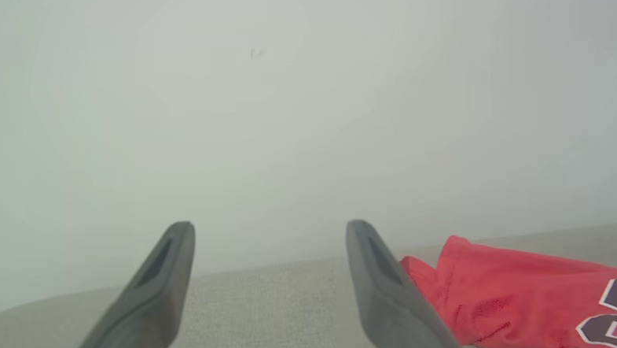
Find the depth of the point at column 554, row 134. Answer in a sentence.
Relative to the camera, the point at column 554, row 134 sits at a depth of 67cm.
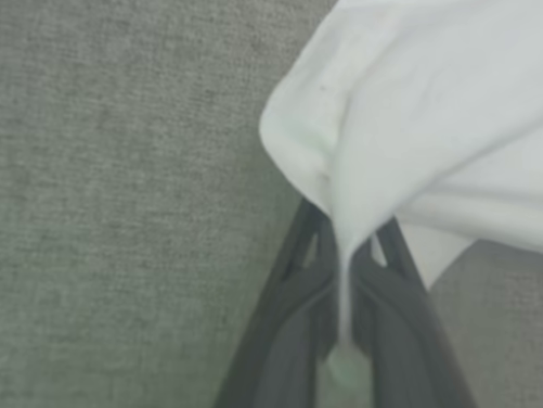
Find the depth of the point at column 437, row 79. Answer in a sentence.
Relative to the camera, the point at column 437, row 79 sits at a depth of 12cm.
